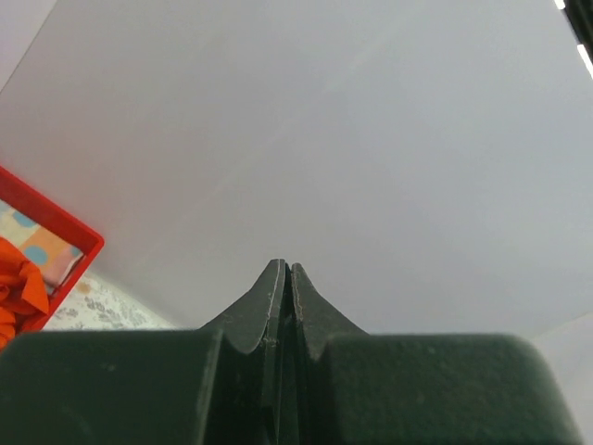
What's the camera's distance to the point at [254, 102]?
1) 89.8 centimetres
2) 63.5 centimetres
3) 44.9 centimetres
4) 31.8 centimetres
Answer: 2)
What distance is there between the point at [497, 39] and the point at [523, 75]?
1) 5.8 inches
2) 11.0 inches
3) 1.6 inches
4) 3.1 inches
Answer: 4)
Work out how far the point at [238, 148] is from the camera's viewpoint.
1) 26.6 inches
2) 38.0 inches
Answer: 1)
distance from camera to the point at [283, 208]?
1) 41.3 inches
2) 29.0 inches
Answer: 2)
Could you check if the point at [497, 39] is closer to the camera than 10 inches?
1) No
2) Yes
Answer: 1)
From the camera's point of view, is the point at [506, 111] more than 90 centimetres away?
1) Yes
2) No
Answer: 2)
